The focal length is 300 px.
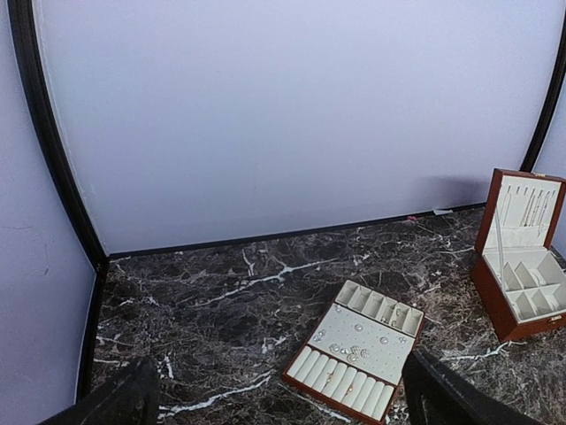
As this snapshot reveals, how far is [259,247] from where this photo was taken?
605 millimetres

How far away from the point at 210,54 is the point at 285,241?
1.256 feet

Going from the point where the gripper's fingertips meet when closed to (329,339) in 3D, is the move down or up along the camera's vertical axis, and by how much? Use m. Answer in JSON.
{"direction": "down", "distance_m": 0.133}

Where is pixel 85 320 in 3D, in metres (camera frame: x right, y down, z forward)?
(-0.368, 0.207, 0.483)

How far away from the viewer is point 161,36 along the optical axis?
0.38 m

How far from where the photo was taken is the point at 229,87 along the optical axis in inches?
17.95

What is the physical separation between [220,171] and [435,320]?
472 mm

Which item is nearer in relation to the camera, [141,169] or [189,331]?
[189,331]

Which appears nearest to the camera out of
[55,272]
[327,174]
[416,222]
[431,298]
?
[55,272]

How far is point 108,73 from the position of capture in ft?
1.28

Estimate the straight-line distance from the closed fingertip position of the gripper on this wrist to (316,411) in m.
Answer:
0.34

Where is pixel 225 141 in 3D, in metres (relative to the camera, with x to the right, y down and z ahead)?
(-0.087, -0.125, 0.511)

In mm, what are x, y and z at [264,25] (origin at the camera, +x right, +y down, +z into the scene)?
(-16, -288, 404)

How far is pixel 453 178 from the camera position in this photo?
0.69 meters

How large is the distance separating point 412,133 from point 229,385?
1.901ft

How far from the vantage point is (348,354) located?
400 millimetres

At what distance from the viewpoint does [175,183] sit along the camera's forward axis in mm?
540

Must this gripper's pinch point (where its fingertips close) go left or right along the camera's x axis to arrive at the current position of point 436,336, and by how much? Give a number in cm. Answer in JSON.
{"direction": "right", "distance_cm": 27.0}

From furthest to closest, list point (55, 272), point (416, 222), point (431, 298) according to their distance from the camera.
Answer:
point (416, 222) → point (431, 298) → point (55, 272)

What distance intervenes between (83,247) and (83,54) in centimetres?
37.6

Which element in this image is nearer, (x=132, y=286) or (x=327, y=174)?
(x=132, y=286)

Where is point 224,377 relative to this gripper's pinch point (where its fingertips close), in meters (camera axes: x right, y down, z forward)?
(-0.076, 0.182, 0.298)

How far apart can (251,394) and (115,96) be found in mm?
494

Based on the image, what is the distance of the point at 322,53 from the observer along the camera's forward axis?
0.45 meters

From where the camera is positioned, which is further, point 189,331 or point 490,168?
point 490,168

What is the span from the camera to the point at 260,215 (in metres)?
0.63

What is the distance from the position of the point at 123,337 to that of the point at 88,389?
107 millimetres
